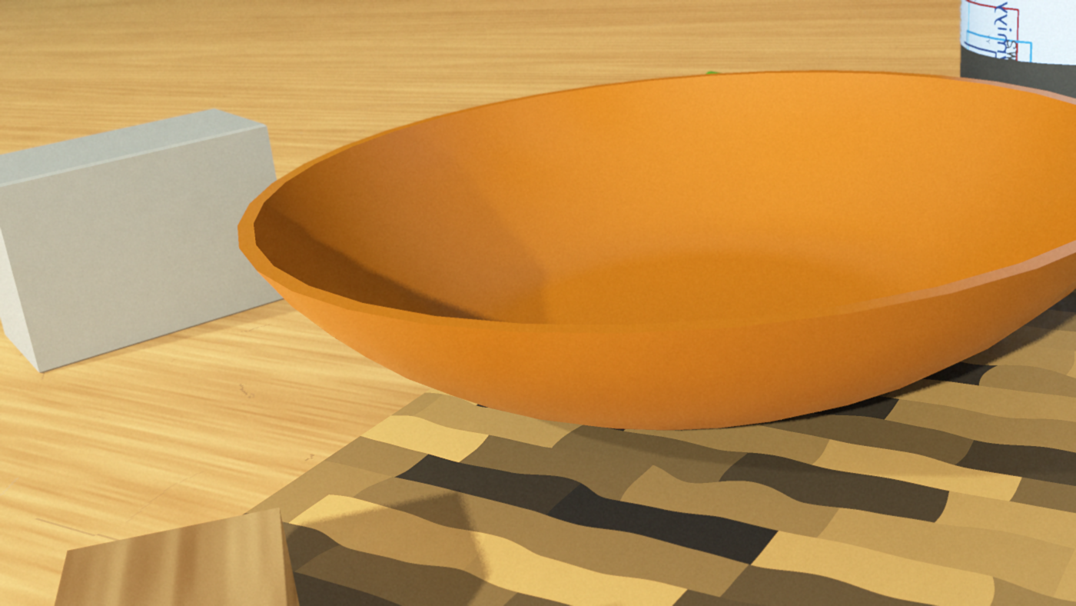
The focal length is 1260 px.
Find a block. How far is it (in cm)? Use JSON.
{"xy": [129, 234], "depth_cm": 28.2}
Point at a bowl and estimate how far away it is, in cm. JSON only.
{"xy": [685, 241], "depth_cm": 30.1}
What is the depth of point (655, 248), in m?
0.300
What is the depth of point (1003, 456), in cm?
20.0
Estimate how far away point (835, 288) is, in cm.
26.4
